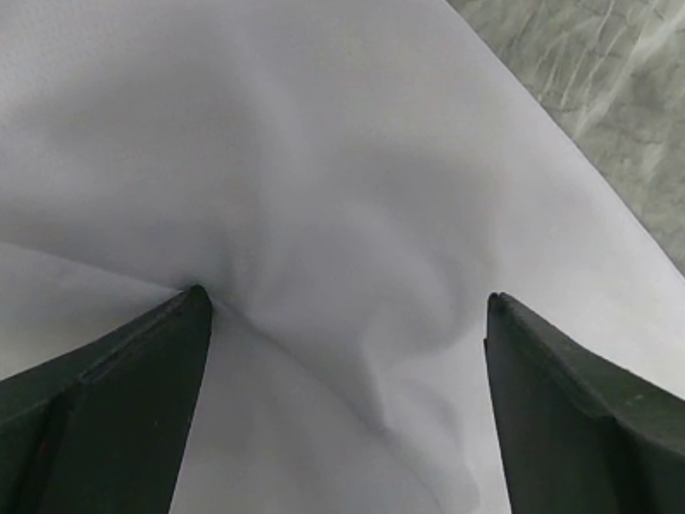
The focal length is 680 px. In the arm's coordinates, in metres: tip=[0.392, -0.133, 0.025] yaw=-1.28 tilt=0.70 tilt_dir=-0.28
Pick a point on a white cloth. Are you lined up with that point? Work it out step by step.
White cloth: at (131, 67)
Where the gripper would land if lowered vertically: (322, 286)
Error right in the picture ≈ -0.039 m
Error up in the picture ≈ 0.051 m
Picture right, in the arm's axes = (cos(yaw), sin(yaw)) = (cos(-1.28), sin(-1.28)) = (0.287, -0.958)
Picture up, in the arm's axes = (-sin(yaw), cos(yaw)) = (0.958, 0.287)
Move = error right × picture right + error up × picture up = -0.039 × (0.287, -0.958) + 0.051 × (0.958, 0.287) = (0.038, 0.052) m
Target = tip + move = (0.392, -0.133) + (0.038, 0.052) = (0.430, -0.081) m
Distance to move = √(0.038² + 0.052²) = 0.064 m
Lined up (within 0.02 m)? 0.064 ≥ 0.02, so no
